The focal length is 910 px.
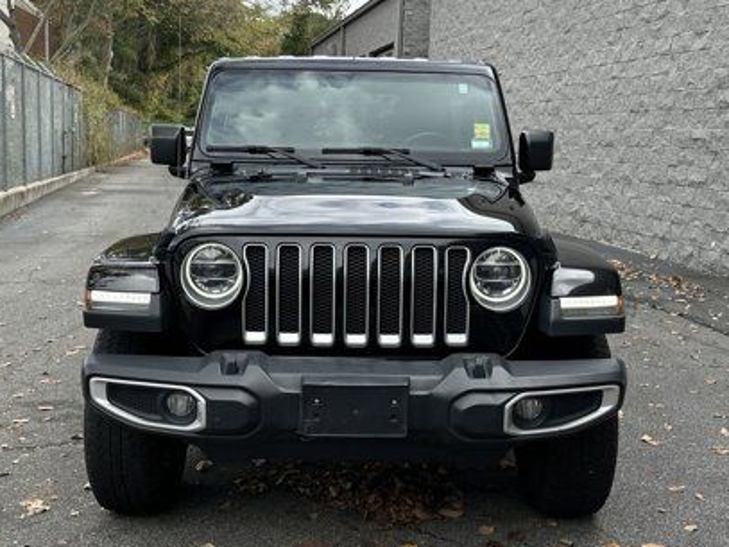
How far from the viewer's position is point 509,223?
3.28 meters

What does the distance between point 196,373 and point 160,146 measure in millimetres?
2011

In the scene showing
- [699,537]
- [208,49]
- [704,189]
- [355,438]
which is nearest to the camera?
[355,438]

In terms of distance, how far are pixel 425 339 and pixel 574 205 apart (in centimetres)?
1124

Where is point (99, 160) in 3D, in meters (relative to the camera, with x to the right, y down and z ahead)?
(-8.17, -3.48, 27.93)

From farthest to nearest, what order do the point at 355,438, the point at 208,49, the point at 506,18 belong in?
the point at 208,49 → the point at 506,18 → the point at 355,438

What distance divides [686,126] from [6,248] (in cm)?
822

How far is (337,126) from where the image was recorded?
14.7 feet

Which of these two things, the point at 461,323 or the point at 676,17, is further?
the point at 676,17

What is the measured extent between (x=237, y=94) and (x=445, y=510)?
7.59 feet

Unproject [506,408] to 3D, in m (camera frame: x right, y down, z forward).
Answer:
(0.46, 0.44, 2.99)

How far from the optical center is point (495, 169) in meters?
4.40

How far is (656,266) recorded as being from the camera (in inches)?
428

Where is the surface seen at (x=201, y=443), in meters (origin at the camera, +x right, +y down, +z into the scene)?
(-0.55, 0.58, 3.09)

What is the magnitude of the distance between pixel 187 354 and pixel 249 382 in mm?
421

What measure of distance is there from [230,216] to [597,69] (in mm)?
10747

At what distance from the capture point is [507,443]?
10.0 feet

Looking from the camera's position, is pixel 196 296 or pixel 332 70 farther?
pixel 332 70

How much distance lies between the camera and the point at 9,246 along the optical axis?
1108 centimetres

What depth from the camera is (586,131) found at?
43.7 ft

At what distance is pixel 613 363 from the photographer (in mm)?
3219

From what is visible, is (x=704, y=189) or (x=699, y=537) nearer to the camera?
(x=699, y=537)

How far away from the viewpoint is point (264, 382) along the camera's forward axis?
9.75ft
